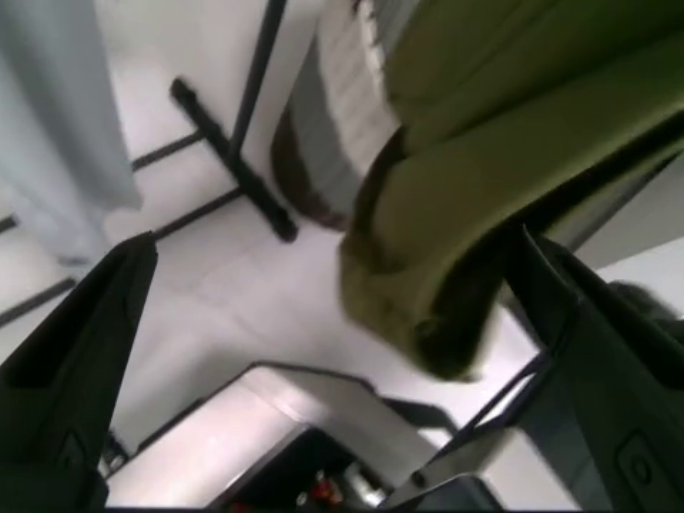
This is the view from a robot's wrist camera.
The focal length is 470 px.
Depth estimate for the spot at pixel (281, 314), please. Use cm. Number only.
84.1
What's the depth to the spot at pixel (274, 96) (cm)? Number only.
100.1
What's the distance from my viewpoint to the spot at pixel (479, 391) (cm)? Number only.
95.0
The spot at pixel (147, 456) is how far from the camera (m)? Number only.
0.469
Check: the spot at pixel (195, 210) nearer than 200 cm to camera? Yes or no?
Yes.
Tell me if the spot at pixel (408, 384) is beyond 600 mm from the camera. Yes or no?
Yes.
